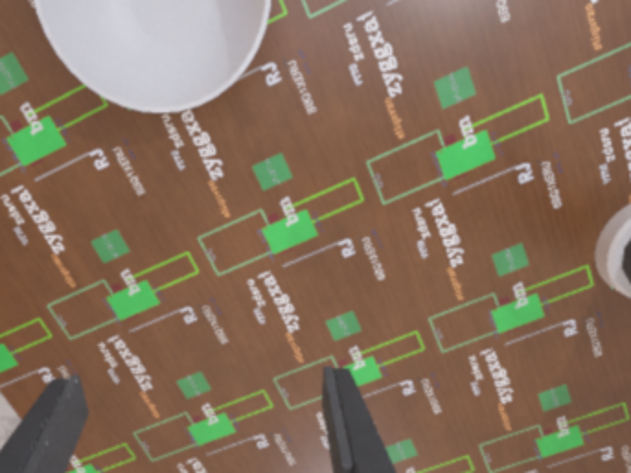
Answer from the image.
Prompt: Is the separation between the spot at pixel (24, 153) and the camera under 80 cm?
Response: Yes

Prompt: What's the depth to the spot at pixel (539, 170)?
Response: ~42.6 cm

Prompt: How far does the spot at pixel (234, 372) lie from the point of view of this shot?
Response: ~46.3 cm

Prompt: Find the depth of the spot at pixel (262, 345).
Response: ~45.6 cm

